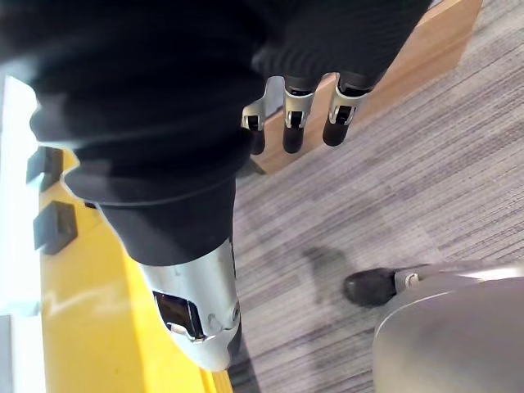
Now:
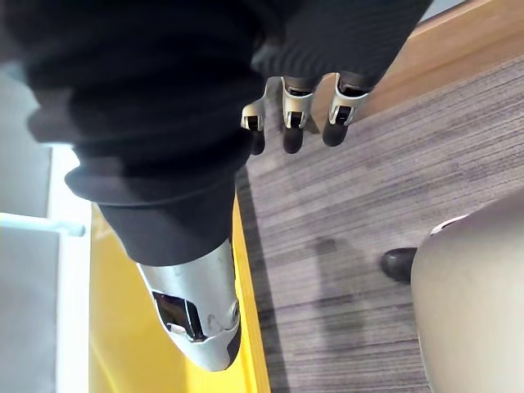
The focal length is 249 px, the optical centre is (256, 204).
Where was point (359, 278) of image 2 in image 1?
[326, 310]
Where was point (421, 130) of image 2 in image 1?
[353, 160]
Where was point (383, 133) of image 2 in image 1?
[322, 166]
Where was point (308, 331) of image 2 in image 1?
[287, 376]
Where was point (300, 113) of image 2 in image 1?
on the gripper
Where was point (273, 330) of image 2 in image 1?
[251, 383]
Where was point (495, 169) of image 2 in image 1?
[422, 186]
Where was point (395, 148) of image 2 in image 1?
[335, 179]
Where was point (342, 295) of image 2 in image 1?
[314, 331]
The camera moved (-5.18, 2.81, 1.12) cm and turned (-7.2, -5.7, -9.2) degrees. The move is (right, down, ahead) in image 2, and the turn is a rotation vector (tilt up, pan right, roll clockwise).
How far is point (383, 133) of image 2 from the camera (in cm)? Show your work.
In image 1: (322, 166)
Lens distortion: small
With the camera's turn undone = (322, 166) rotated by (7.2, 5.7, 9.2) degrees = (360, 145)
Disparity in x = 360 - 383 = -23 px
Pixels from centre = 360 - 256 = 104 px
Depth = (focal length * move right - pixels from centre * move ahead) / disparity = (249 * (-5.18) - 104 * 1.12) / (-23) = (-1289.82 - 116.48) / (-23) = -1406.3 / (-23) = 61.1 cm
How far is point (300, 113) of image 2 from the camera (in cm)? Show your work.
In image 1: it moves with the camera, so can't triangulate
Depth ~ 16.7 cm
